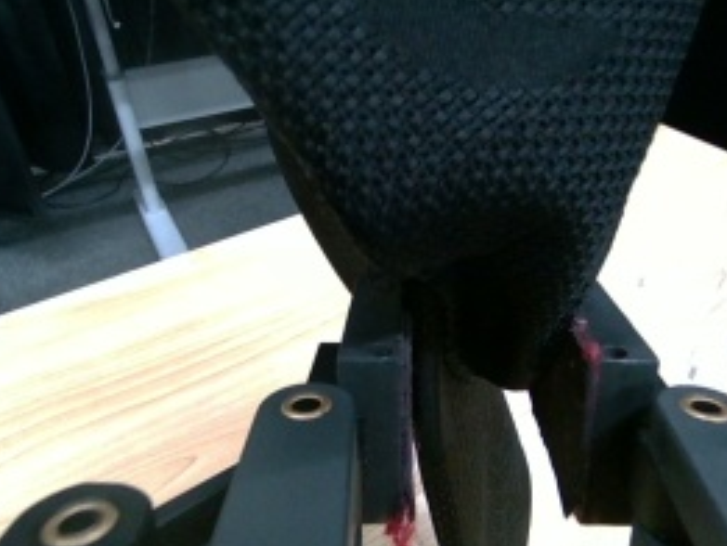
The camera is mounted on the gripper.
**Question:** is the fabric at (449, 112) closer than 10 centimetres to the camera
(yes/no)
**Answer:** yes

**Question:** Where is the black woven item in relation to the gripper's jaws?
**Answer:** It is between the gripper's two jaws.

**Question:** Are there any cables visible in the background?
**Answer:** Yes, there are.

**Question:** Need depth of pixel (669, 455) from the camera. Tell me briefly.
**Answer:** 6 centimetres, roughly.

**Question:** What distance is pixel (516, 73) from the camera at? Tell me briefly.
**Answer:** Maybe 6 centimetres.

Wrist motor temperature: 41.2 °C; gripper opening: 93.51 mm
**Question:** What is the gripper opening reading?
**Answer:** 93.51 mm

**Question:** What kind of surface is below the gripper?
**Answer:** A light wood-grain tabletop.

